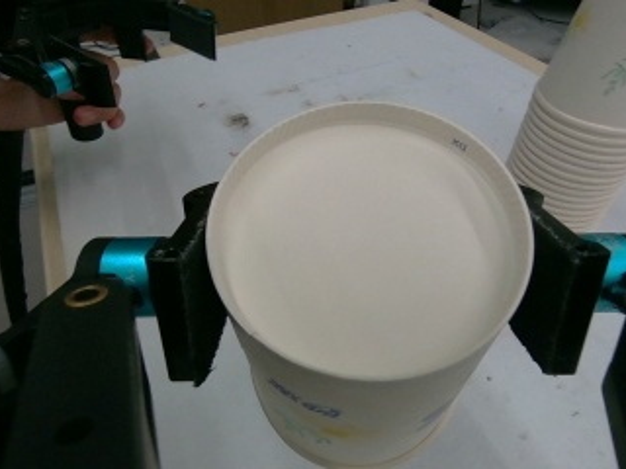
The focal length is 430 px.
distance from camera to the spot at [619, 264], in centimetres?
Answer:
7.6 centimetres.
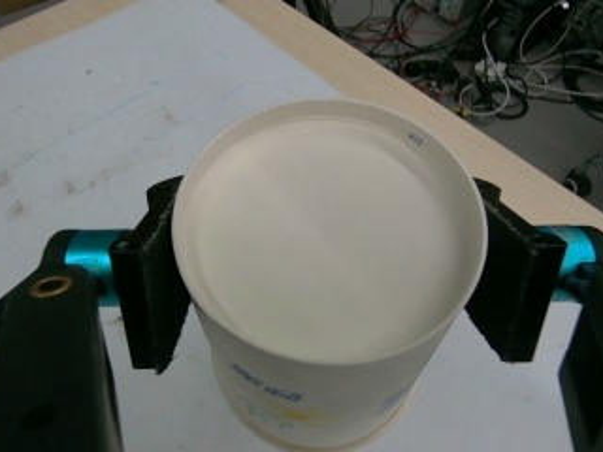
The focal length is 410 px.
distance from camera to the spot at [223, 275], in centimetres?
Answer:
8.2 centimetres.
